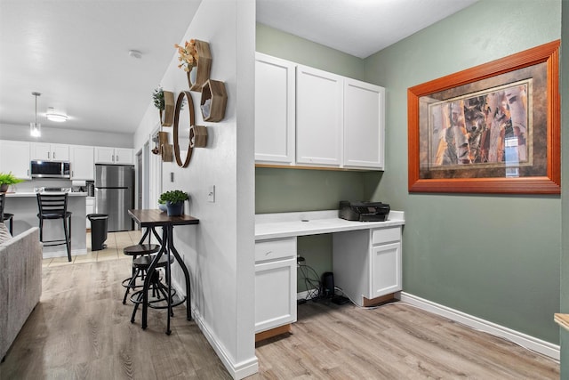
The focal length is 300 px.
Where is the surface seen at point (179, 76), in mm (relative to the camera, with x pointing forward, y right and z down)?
(3047, -1057, -1132)

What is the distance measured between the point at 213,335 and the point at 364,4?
108 inches

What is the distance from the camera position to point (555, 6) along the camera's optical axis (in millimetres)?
1982

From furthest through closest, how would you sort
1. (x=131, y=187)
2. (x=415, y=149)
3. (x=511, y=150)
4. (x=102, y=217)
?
(x=131, y=187) → (x=102, y=217) → (x=415, y=149) → (x=511, y=150)

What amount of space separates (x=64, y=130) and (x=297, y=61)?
6576 millimetres

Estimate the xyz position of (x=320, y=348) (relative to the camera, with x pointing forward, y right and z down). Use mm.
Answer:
(2080, 247, 1083)

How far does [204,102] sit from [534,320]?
8.90 feet

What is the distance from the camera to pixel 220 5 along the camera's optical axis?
201 cm

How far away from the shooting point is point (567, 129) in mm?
914

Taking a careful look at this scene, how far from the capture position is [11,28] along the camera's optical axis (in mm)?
2664

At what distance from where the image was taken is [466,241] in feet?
8.13

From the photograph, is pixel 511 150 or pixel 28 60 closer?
pixel 511 150

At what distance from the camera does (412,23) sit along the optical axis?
8.87 ft

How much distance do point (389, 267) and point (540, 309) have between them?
3.59 ft

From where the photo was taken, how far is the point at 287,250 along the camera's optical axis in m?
2.22

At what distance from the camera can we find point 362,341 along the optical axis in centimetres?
217

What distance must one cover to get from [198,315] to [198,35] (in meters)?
2.24

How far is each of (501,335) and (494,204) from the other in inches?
38.0

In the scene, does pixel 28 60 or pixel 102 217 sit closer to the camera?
pixel 28 60

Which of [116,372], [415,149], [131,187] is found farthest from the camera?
[131,187]

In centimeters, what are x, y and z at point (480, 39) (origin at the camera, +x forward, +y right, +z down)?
(237, 153, -117)

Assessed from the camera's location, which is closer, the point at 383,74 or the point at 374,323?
the point at 374,323

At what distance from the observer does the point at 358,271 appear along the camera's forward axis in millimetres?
2828
